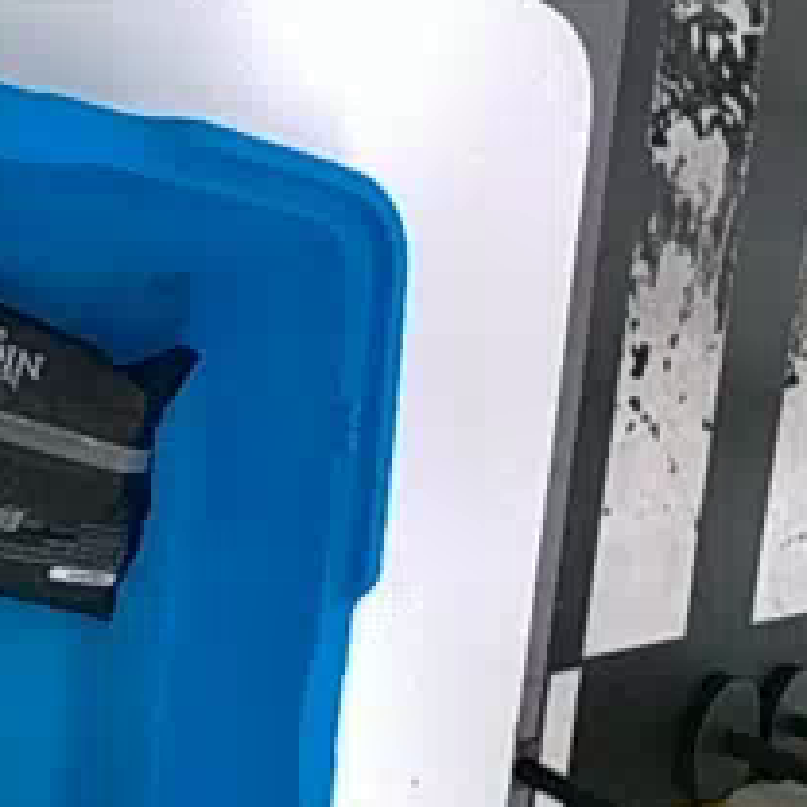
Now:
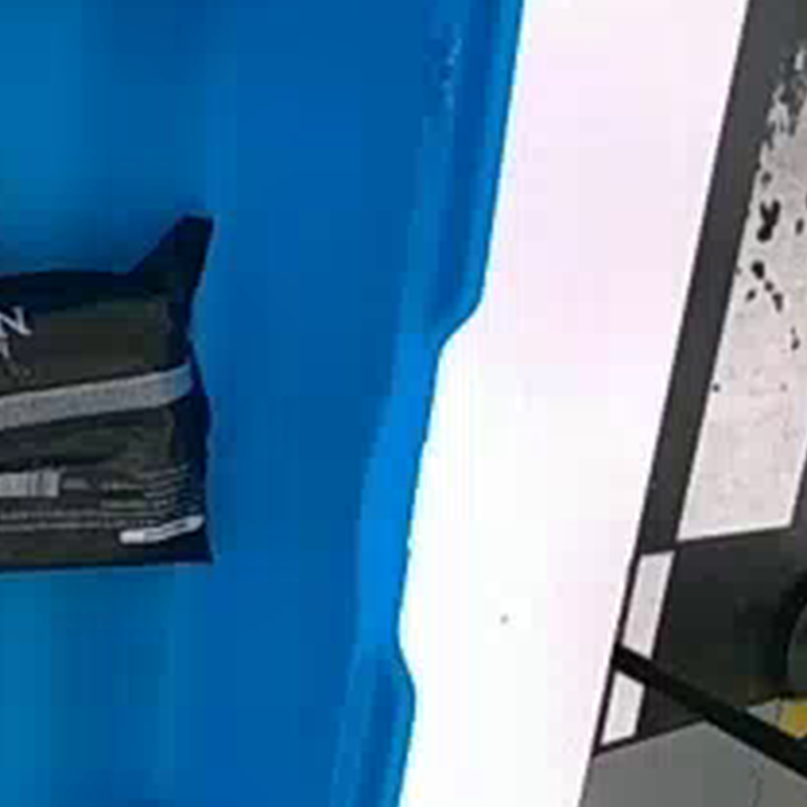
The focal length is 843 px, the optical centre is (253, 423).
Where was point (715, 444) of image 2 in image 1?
[611, 564]
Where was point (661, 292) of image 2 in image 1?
[525, 506]
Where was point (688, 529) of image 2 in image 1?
[592, 646]
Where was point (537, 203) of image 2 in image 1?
[423, 451]
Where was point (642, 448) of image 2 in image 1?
[519, 629]
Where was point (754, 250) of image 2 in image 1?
[630, 386]
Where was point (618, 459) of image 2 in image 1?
[501, 640]
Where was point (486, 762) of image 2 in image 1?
out of view
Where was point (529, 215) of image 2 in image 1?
[418, 460]
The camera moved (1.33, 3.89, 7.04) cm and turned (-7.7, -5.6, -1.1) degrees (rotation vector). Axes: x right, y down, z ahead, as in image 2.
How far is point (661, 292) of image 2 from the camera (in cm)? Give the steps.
Match in image 1: (525, 506)
Lens distortion: small
With the camera's turn undone = (525, 506) rotated by (7.7, 5.6, 1.1) degrees = (617, 400)
Disparity in y = 400 - 292 = 108 px
Pixels from centre = 400 - 423 = -23 px
Depth = (focal length · move down - pixels from centre · move ahead) / disparity = (843 · 3.89 - (-23) · 7.04) / 108 = (3279.27 - (-161.92)) / 108 = 3441.19 / 108 = 31.9 cm
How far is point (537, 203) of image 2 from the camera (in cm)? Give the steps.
Match in image 1: (423, 451)
Lens distortion: small
With the camera's turn undone = (423, 451) rotated by (7.7, 5.6, 1.1) degrees = (512, 341)
Disparity in y = 341 - 203 = 138 px
Pixels from centre = 341 - 423 = -82 px
Depth = (focal length · move down - pixels from centre · move ahead) / disparity = (843 · 3.89 - (-82) · 7.04) / 138 = (3279.27 - (-577.28)) / 138 = 3856.55 / 138 = 27.9 cm
